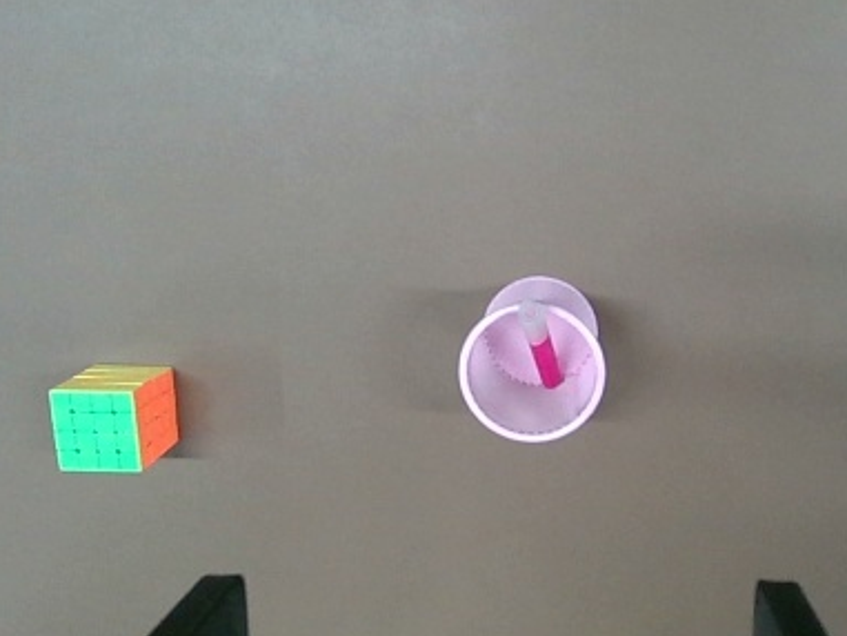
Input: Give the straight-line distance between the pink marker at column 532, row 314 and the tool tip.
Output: 37.3 cm
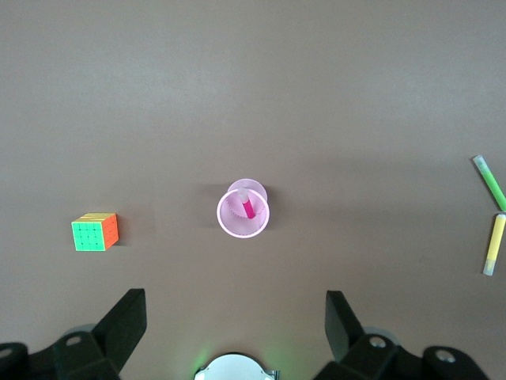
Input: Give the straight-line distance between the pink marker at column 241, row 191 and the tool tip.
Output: 34.9 cm
